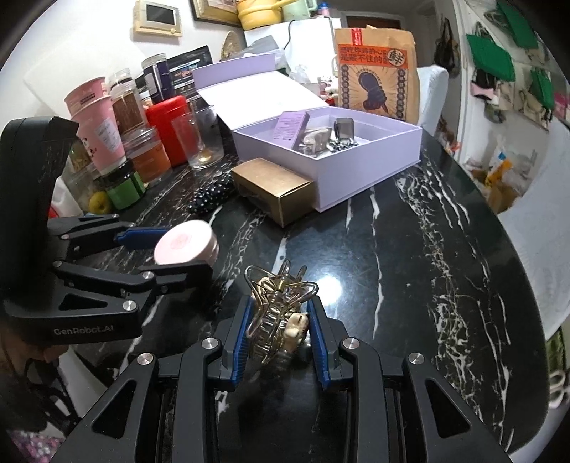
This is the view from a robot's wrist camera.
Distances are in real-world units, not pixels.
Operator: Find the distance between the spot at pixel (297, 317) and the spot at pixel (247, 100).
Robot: About 432 millimetres.
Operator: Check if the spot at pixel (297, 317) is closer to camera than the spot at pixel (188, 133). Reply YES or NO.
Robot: YES.
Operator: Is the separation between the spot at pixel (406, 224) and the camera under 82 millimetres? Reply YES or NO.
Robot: NO.
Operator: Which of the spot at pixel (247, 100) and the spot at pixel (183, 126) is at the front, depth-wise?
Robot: The spot at pixel (183, 126).
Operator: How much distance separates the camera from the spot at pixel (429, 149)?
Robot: About 322 millimetres.
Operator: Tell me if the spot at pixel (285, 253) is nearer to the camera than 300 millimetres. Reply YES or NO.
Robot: YES.
